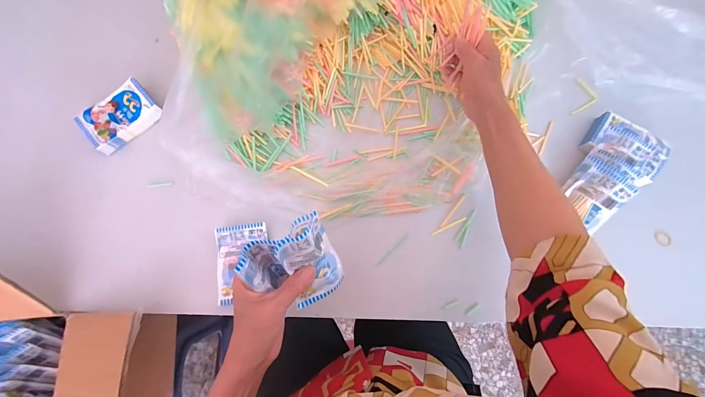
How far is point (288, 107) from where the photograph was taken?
1.562ft

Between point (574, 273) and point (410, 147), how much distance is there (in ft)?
0.880

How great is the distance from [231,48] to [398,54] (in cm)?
25.9

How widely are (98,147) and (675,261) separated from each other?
104.5 centimetres

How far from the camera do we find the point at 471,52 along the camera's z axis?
38.8cm

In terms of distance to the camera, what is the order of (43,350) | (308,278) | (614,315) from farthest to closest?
(43,350) → (308,278) → (614,315)

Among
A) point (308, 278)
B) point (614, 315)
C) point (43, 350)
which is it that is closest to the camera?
point (614, 315)

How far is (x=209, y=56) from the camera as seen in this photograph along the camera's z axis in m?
0.421

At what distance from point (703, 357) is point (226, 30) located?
182.6cm

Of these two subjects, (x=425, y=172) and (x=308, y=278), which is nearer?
(x=308, y=278)

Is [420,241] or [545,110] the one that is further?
[545,110]

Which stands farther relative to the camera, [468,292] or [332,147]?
[332,147]

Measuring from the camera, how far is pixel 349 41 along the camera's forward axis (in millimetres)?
488

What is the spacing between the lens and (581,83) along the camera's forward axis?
0.485 meters

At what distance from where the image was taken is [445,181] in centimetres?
43.9

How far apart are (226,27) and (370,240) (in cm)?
36.2

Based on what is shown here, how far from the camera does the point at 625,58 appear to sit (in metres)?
0.490

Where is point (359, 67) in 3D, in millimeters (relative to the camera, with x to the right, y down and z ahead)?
(12, -217, 498)

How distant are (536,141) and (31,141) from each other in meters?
1.246

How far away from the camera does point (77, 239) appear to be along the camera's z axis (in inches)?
17.30

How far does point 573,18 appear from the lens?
1.555 feet

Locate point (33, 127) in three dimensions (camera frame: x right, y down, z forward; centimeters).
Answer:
(-88.1, -19.5, 82.6)

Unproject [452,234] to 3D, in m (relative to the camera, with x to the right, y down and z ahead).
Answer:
(0.145, 0.053, 0.433)
